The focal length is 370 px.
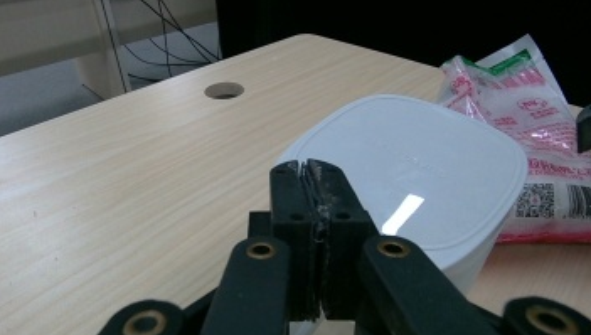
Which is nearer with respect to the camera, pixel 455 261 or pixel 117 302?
pixel 455 261

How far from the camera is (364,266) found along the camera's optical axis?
0.238ft

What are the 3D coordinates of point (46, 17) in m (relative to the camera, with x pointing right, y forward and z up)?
(-0.911, 1.272, 0.548)

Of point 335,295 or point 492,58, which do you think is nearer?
point 335,295

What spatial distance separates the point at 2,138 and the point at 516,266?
0.465m

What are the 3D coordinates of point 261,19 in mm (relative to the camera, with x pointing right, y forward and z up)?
(-124, 1325, 542)

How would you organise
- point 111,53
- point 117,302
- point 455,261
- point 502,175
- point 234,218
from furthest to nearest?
1. point 111,53
2. point 234,218
3. point 117,302
4. point 502,175
5. point 455,261

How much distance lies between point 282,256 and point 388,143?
4.16 inches

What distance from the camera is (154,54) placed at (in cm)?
178.2

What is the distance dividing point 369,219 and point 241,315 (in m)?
0.037

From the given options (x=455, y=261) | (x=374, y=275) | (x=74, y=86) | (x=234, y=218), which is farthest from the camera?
(x=74, y=86)

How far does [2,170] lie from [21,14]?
1.271 m

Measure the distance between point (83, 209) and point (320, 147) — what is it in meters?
0.216

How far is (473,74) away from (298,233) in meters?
0.287

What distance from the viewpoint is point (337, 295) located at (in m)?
0.083

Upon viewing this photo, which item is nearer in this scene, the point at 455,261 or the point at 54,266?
the point at 455,261

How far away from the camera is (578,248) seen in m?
0.260

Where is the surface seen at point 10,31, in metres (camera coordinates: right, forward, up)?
(-1.009, 1.226, 0.484)

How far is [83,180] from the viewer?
30.3 cm

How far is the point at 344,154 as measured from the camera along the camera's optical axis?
157 mm

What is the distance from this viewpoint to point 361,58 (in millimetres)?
545

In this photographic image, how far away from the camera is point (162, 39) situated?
1831mm

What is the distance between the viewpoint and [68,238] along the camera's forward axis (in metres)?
0.252
